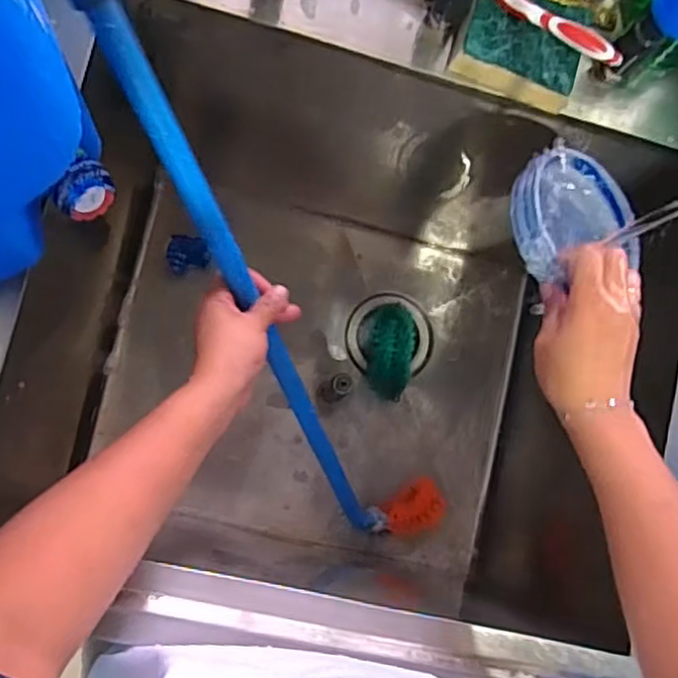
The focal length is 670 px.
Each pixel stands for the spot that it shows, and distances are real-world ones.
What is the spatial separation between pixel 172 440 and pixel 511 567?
522 millimetres

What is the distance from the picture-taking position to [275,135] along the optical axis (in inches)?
36.12

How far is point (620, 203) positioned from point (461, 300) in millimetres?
372

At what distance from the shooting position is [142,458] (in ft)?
1.40

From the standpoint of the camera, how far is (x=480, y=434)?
2.959 feet

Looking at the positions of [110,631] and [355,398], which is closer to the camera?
[110,631]

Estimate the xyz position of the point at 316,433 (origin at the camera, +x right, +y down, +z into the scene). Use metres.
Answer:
(-0.023, 0.100, 0.681)

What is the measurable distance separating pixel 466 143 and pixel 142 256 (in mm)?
437

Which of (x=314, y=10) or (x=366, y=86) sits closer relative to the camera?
(x=314, y=10)

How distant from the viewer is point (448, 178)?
918 mm

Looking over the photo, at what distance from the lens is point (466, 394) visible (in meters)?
0.91

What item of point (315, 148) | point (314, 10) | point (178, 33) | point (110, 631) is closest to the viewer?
point (110, 631)

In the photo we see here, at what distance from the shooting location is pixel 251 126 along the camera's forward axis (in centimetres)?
90.7

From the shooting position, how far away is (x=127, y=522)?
1.334ft

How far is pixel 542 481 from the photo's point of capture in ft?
2.62

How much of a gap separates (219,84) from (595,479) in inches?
26.36

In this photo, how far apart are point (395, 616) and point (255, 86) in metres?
0.67

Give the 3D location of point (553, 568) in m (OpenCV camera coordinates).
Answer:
(0.244, 0.264, 0.749)

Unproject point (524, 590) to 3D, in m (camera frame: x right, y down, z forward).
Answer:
(0.218, 0.299, 0.769)

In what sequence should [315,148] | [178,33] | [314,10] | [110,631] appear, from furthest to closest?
[315,148] → [178,33] → [314,10] → [110,631]

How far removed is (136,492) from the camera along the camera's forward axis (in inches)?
16.39

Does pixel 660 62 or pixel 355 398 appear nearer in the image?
pixel 660 62

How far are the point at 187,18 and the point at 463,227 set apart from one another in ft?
1.40
